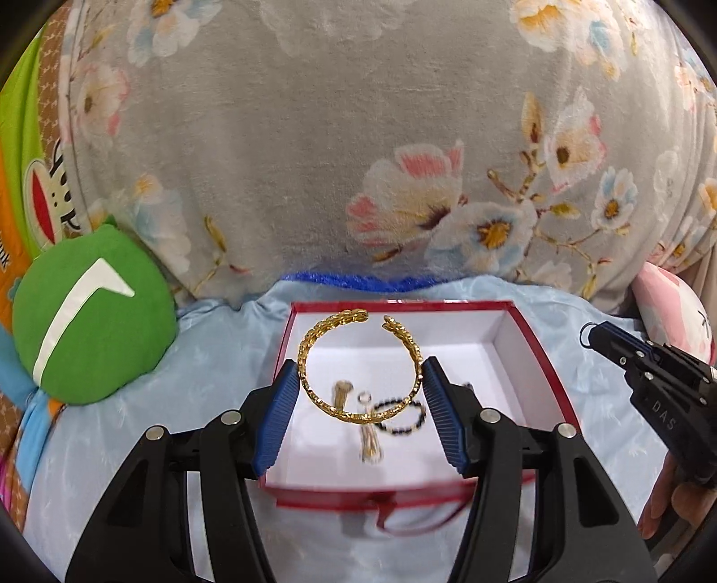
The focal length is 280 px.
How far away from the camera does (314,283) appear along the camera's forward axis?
44.3 centimetres

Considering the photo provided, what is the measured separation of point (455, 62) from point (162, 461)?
0.430 metres

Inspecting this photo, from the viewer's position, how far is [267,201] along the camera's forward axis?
38.1cm

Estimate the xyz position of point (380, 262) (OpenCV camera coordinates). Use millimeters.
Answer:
(38, -51, 480)

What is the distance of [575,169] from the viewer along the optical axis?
34.1cm

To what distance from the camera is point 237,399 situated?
32.9 centimetres

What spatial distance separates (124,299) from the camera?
1.094 ft

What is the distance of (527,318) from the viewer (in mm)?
431

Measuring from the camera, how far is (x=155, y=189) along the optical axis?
32.5 centimetres

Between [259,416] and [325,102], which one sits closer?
[259,416]

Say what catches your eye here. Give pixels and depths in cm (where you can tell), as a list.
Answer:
- dark beaded bracelet (401,417)
- gold bangle (359,366)
- red box (545,359): 28.6 cm

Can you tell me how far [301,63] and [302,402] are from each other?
43.4cm

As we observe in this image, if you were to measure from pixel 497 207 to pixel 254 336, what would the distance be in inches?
17.53

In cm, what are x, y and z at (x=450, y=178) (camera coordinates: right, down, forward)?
(13.7, -16.7, 37.0)

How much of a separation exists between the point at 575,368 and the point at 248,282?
620mm

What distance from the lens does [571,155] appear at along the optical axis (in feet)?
1.062

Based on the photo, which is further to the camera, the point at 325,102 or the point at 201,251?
the point at 201,251

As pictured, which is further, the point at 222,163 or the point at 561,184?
the point at 561,184
